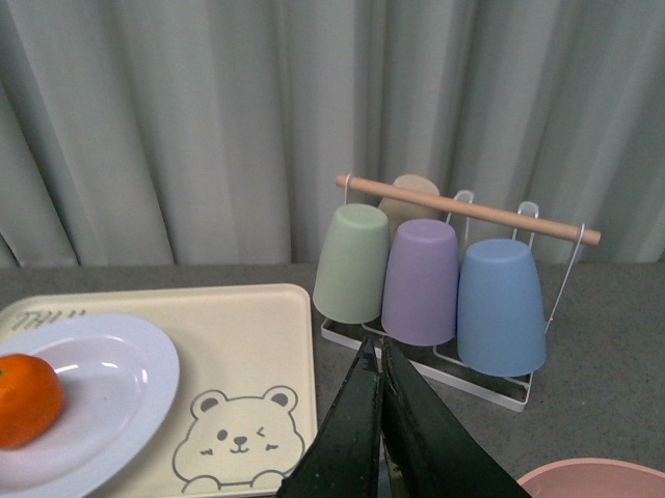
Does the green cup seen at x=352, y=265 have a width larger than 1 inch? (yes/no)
yes
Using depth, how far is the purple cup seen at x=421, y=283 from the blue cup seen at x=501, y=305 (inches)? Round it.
about 3 inches
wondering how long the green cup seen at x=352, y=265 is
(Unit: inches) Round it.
about 5 inches
